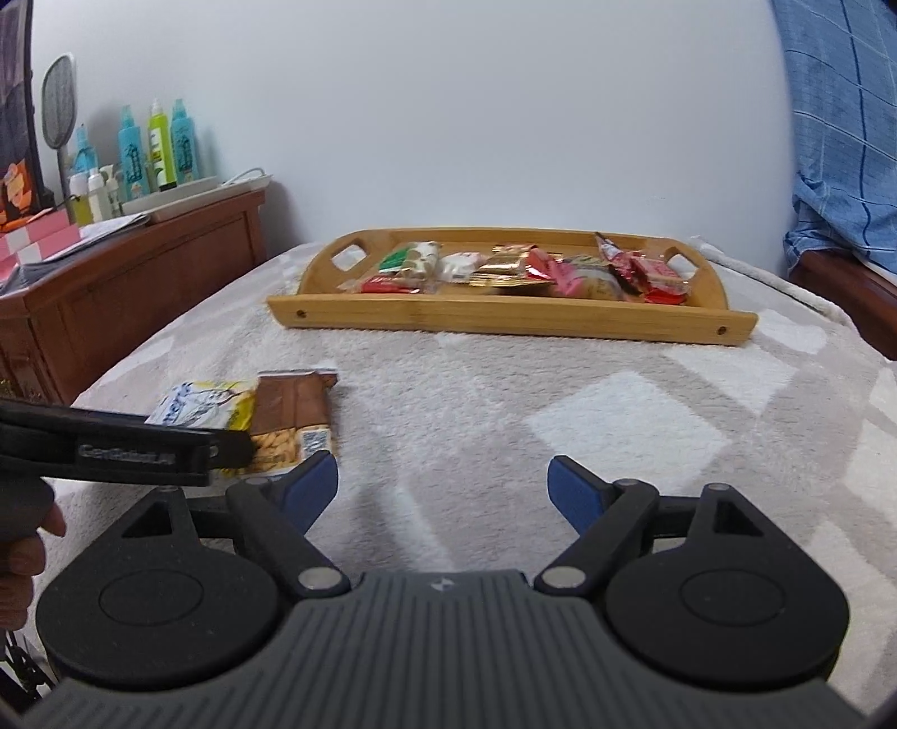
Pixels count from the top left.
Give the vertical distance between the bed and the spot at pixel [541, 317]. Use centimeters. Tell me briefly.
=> Its height is 1.5cm.
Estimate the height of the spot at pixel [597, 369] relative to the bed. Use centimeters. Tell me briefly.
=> Its height is 0.0cm.
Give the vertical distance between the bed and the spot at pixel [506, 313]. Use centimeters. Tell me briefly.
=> Its height is 1.7cm.
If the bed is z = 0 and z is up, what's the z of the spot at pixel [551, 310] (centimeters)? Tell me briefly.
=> Its height is 2.1cm.
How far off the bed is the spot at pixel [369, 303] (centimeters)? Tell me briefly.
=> It's 2.4cm up.
